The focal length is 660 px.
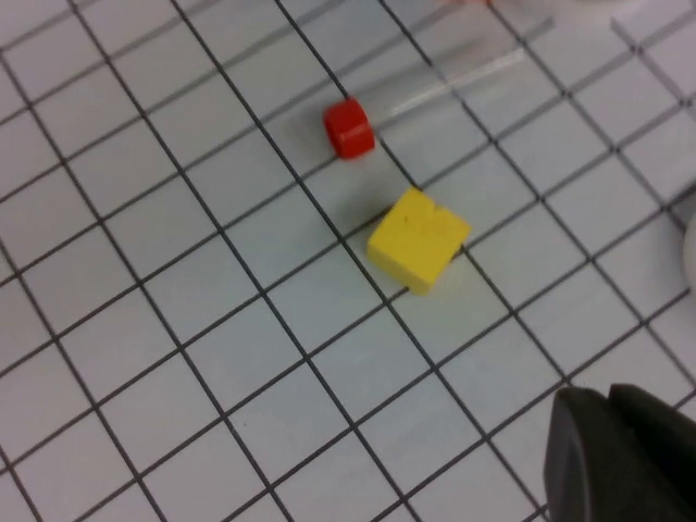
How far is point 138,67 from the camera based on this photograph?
14.62 inches

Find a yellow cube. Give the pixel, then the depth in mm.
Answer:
[419, 239], 301 mm

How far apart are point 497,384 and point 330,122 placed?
0.152m

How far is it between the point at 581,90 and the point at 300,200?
0.535 ft

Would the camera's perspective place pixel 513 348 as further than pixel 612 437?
Yes

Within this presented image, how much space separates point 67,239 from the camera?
344 millimetres

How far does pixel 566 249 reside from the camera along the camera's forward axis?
13.16 inches

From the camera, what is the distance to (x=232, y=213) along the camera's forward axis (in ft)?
1.131

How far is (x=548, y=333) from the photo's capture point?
323 mm

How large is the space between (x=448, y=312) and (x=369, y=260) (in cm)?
4.7

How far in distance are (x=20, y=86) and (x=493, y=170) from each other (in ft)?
0.865

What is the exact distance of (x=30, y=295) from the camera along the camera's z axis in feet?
1.102

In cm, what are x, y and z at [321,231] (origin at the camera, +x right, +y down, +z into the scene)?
(-1.5, -1.9, 34.1)

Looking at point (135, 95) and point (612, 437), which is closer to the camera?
point (612, 437)

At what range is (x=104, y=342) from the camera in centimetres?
32.8

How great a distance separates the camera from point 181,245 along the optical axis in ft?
1.118

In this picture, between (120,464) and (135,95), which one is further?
(135,95)

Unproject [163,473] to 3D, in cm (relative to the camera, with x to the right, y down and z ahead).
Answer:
(-8.7, 9.7, 31.1)
